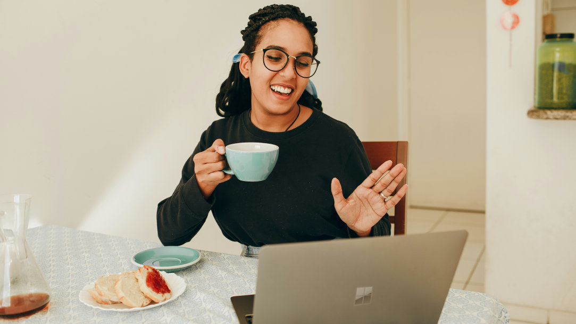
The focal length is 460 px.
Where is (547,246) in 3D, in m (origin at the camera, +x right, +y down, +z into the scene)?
(1.18, 0.38, 2.10)

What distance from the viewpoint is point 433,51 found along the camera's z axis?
392 cm

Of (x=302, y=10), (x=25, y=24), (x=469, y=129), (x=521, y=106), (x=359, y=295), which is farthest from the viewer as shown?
(x=469, y=129)

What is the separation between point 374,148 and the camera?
5.19 ft

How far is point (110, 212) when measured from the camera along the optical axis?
1.68 metres

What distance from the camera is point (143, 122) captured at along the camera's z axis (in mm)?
1749

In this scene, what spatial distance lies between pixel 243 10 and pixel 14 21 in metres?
1.03

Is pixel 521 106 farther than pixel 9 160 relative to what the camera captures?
Yes

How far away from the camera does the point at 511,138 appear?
209cm

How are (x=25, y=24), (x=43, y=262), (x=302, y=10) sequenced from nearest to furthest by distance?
(x=43, y=262) < (x=25, y=24) < (x=302, y=10)

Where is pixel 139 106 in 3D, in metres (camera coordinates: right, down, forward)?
(-0.55, -0.21, 1.72)

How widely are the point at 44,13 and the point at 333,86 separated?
5.80 ft

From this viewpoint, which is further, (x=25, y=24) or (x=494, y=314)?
(x=25, y=24)

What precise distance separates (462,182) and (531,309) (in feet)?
6.38

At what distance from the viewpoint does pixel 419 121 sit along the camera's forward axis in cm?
407

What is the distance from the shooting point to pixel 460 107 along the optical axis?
12.8 feet

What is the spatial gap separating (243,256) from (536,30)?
1611 millimetres

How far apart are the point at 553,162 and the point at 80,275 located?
1.92 metres

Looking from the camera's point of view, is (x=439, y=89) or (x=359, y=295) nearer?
(x=359, y=295)

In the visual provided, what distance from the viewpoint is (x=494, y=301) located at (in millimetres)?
917

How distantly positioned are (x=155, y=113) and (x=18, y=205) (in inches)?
38.8

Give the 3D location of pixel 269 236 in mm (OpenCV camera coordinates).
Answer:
(-53, 214, 1328)

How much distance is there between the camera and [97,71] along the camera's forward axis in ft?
5.10
